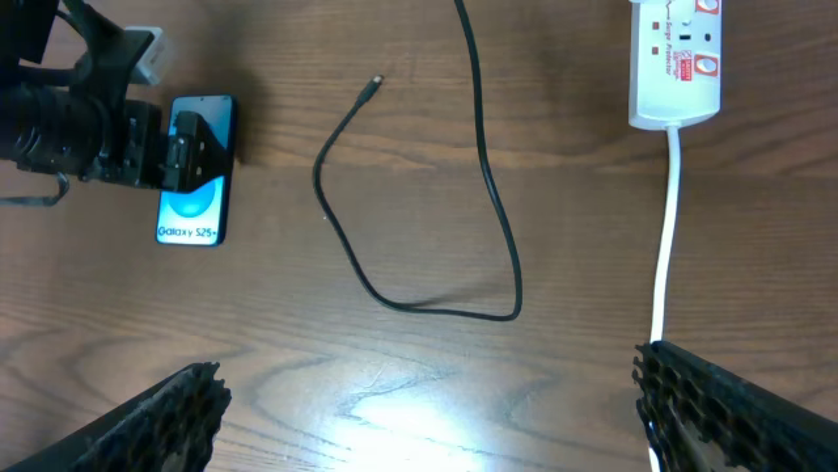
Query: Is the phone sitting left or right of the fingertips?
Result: left
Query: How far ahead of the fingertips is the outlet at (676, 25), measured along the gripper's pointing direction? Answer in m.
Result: 0.316 meters
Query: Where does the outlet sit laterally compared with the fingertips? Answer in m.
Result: right: 0.213 meters
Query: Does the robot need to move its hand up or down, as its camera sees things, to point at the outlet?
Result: up
